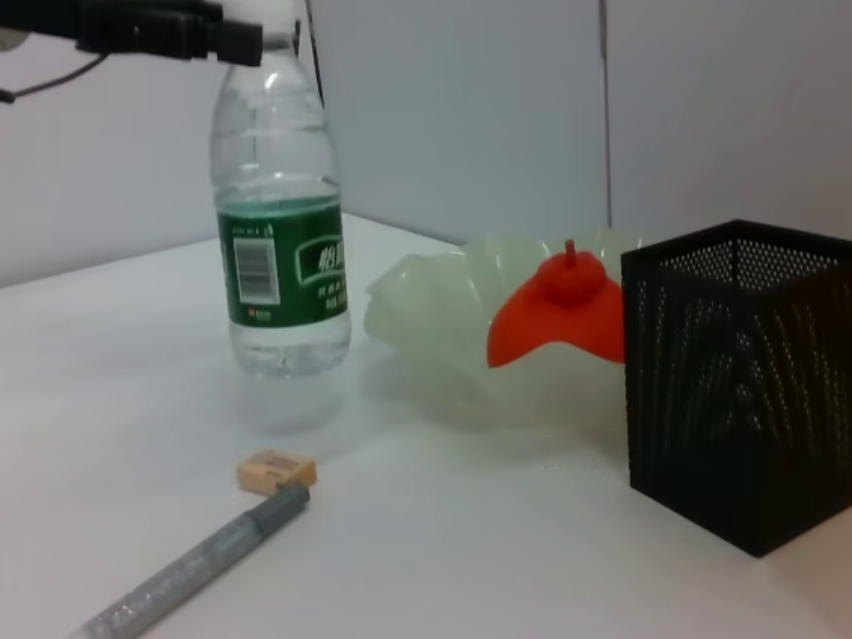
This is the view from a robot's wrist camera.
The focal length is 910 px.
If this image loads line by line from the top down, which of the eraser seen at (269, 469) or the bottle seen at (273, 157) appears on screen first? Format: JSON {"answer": "the bottle"}
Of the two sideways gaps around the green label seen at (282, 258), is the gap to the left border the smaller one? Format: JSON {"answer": "yes"}
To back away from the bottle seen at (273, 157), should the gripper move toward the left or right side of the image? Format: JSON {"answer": "right"}
